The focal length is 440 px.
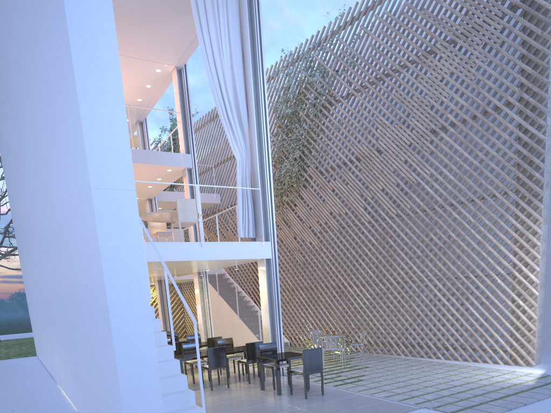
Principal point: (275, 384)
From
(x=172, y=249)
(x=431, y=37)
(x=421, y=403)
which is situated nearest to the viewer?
(x=421, y=403)

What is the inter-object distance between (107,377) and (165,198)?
6309mm

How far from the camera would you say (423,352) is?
5296mm

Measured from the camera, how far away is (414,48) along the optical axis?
15.7ft

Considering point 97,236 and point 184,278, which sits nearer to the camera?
point 97,236

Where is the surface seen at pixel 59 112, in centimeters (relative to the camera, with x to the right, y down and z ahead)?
(-108, -137, 222)

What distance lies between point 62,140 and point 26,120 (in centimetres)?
176

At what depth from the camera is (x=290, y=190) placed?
6.63m

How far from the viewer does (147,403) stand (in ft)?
7.06

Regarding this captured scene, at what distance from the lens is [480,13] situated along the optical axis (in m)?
4.13

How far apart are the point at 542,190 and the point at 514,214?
0.29 metres

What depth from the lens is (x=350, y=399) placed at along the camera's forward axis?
358cm

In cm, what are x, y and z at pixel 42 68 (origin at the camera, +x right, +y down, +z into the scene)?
(-130, -176, 247)

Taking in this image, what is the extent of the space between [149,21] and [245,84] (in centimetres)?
140

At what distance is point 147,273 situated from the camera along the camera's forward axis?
3.37 metres

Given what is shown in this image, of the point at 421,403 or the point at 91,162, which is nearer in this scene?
the point at 91,162

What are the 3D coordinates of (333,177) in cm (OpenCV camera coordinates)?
(102, -365, 779)

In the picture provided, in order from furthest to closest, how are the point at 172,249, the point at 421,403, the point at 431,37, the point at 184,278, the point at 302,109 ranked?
the point at 184,278
the point at 302,109
the point at 431,37
the point at 172,249
the point at 421,403

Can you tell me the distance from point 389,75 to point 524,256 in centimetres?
275

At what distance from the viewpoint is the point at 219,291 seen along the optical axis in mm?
7893

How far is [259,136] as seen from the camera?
4.34m

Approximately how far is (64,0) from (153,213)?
257 cm

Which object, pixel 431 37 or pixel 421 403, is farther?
pixel 431 37
